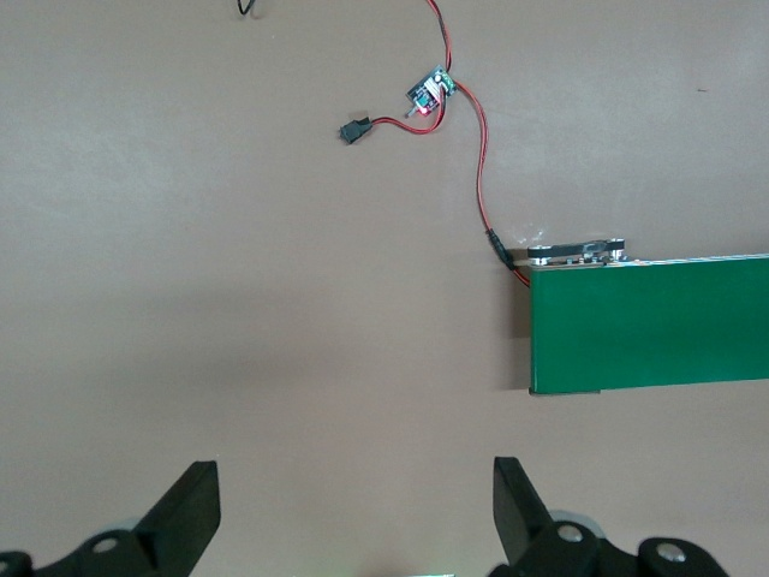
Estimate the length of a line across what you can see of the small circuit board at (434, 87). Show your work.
Real span ≈ 5.7 cm
Endpoints: (411, 108), (449, 75)
Span in the image = √((449 − 411)² + (108 − 75)²) = 50 px
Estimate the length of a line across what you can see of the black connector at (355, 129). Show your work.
Real span ≈ 3.8 cm
Endpoints: (341, 137), (370, 123)
Span in the image = √((370 − 341)² + (137 − 123)²) = 32 px
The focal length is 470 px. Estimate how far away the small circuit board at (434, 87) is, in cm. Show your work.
Distance from the camera = focal length × real span ÷ span in the image = 470 × 5.7 ÷ 50 = 53.6 cm
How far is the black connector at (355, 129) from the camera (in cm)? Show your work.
Distance from the camera = focal length × real span ÷ span in the image = 470 × 3.8 ÷ 32 = 55.8 cm
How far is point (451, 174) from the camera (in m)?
0.57
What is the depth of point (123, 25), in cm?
53.8
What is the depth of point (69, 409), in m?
0.63
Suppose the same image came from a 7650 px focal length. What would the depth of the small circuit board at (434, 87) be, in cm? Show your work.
Distance from the camera = focal length × real span ÷ span in the image = 7650 × 5.7 ÷ 50 = 872.1 cm
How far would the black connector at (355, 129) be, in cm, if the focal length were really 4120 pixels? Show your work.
Distance from the camera = focal length × real span ÷ span in the image = 4120 × 3.8 ÷ 32 = 489.2 cm
